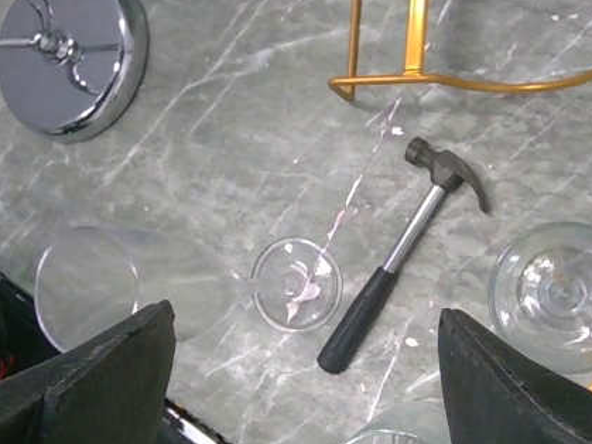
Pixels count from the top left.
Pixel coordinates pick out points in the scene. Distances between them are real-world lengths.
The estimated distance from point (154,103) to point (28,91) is 12 centimeters.
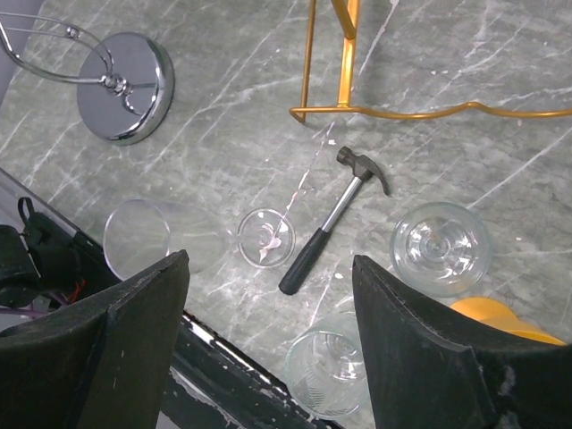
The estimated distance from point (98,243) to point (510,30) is 54 centimeters.
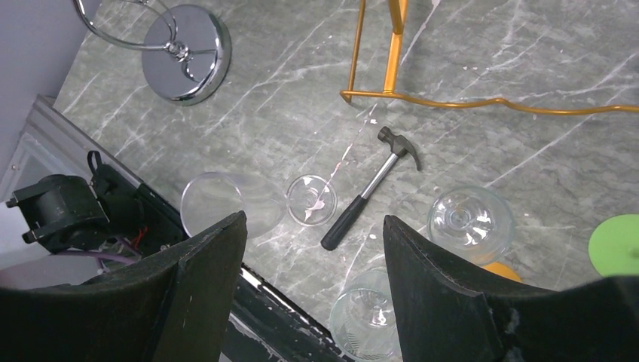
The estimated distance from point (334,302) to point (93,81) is 54 centimeters.
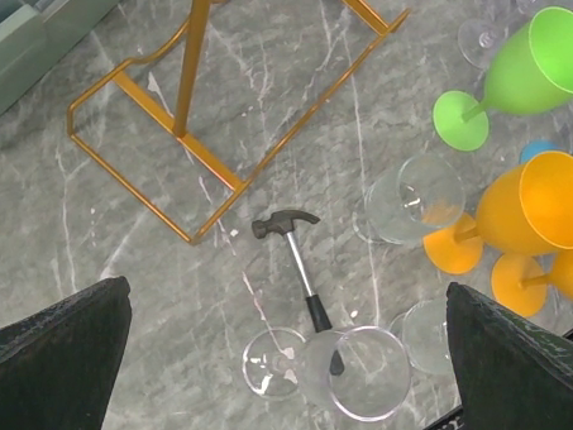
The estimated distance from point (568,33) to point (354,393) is 40 centimeters.
